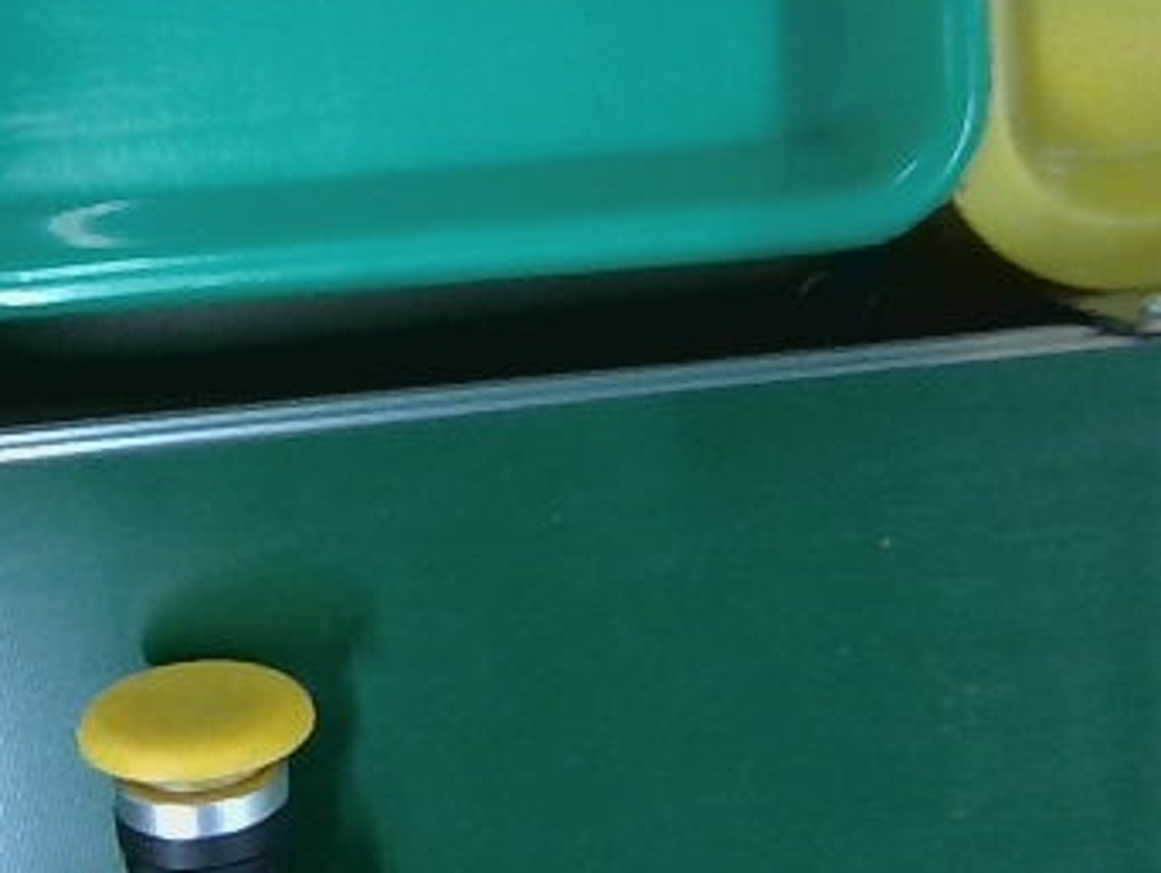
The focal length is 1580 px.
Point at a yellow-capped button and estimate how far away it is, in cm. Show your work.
Pixel: (188, 728)
Edge pixels: (79, 725), (314, 725)
Size in pixels = 314 - 79 = 235 px
Physical size ≈ 3.9 cm
Distance from the camera = focal length * physical size / size in pixels = 1580 * 3.9 / 235 = 26.2 cm
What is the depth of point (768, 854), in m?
0.281
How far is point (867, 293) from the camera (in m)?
0.332
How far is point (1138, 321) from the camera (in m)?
0.266
